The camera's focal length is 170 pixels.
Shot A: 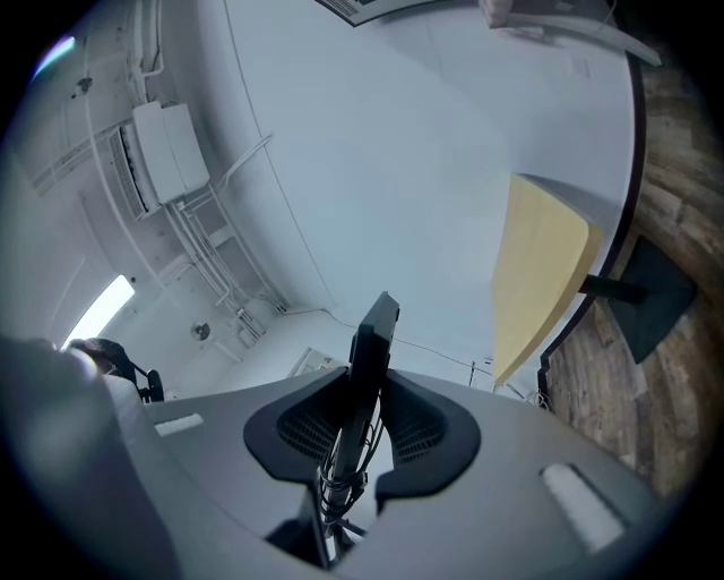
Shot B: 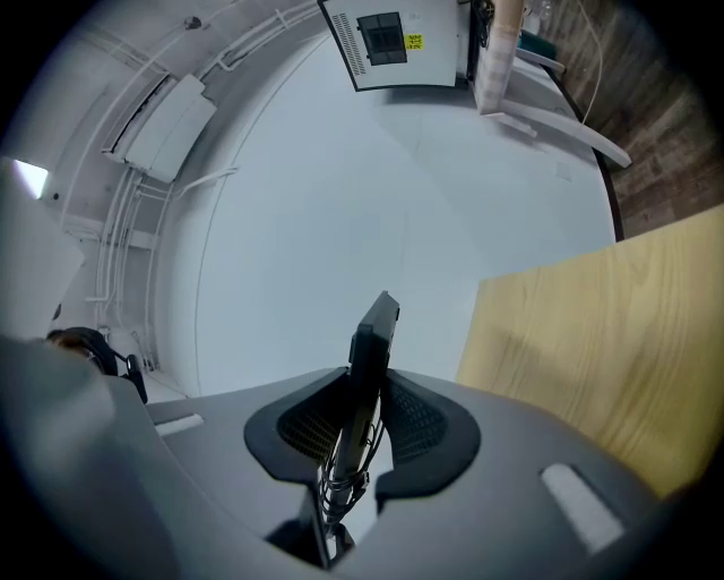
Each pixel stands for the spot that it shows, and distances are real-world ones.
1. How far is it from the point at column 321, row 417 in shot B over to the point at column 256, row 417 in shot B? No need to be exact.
0.04m
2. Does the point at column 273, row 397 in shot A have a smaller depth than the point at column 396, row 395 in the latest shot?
yes
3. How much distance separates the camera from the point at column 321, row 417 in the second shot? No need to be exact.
0.07m
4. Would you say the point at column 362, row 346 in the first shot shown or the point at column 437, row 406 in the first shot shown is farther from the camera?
the point at column 362, row 346 in the first shot shown
